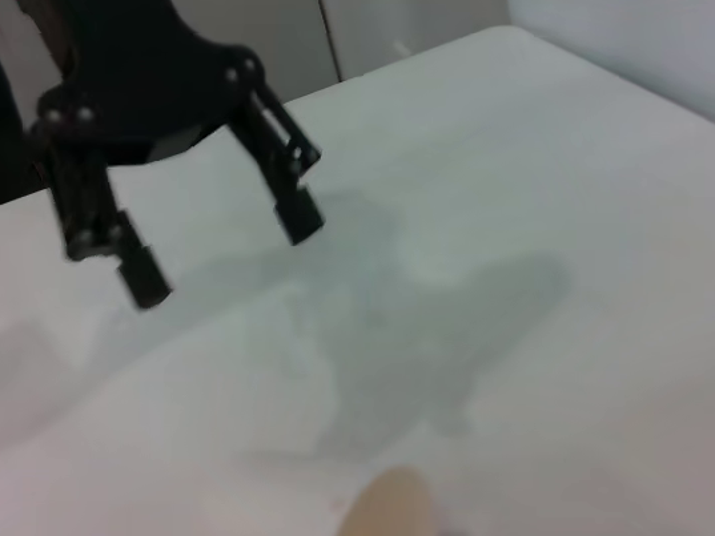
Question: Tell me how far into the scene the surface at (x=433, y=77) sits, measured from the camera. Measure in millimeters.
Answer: About 794 mm from the camera.

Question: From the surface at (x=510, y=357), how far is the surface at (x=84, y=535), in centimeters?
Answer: That's roughly 24.6 cm.

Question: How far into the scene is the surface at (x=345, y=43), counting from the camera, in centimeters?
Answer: It's about 157.0 cm away.

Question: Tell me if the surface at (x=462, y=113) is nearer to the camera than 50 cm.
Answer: nope

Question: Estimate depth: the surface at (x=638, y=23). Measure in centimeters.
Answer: Its depth is about 67.2 cm.

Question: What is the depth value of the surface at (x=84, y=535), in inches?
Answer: Somewhere near 16.5 in.

